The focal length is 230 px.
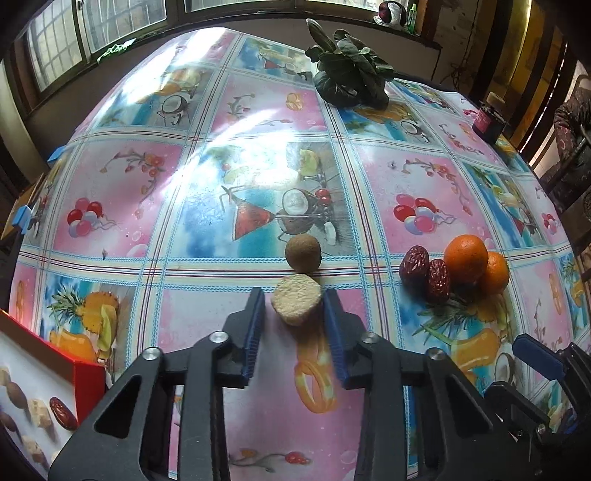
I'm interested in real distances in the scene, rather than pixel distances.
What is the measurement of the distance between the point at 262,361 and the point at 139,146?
0.736 feet

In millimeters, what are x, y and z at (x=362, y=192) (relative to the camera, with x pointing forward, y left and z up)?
(174, -56, 40)

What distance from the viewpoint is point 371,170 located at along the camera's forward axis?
0.623ft

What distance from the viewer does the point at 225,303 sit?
12.7 cm

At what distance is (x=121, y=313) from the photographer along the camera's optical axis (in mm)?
118

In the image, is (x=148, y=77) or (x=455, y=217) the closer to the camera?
(x=455, y=217)

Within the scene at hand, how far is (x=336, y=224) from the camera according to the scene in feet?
0.514

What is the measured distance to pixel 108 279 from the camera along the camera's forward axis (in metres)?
0.129

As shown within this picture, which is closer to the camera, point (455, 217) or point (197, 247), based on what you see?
point (197, 247)

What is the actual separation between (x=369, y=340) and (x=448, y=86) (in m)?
1.562

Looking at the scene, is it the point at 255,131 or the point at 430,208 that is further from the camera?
the point at 255,131

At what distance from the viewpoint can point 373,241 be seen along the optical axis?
15.1 cm

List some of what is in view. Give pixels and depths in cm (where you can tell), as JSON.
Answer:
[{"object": "red box", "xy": [87, 374]}, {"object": "round brown fruit", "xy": [303, 252], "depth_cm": 12.4}, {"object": "red date", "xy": [64, 413]}]

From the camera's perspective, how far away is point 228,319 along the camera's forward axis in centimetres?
9.3

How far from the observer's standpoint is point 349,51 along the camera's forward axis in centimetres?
22.1

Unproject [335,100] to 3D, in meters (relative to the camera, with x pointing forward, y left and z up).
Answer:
(0.253, -0.056, 0.184)

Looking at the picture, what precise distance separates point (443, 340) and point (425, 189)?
0.134 metres

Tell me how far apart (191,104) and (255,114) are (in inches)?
3.14
